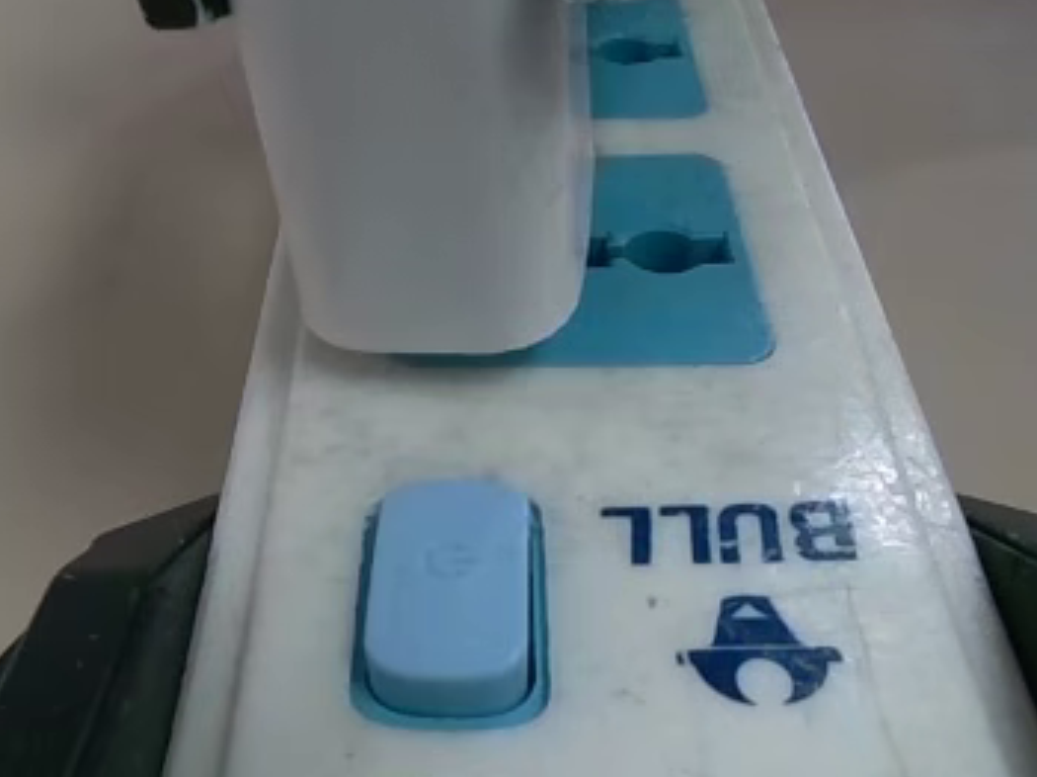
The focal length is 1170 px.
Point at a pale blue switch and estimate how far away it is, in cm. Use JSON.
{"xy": [445, 645], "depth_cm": 7.5}
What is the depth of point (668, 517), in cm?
8.7
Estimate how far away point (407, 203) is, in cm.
8.1
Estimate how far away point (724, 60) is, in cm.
14.2
